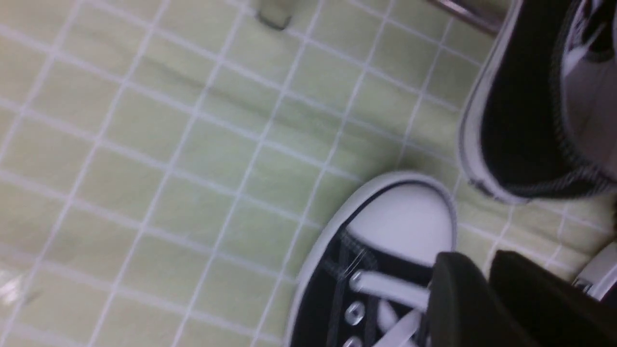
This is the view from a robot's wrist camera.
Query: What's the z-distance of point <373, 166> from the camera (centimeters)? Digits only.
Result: 31.5
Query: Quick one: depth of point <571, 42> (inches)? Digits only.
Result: 8.1
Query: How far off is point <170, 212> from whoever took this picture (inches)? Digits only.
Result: 11.3
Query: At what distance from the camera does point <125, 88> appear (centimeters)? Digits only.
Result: 28.6
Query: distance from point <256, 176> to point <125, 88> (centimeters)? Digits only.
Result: 10.2
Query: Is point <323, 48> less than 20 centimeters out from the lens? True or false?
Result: False.
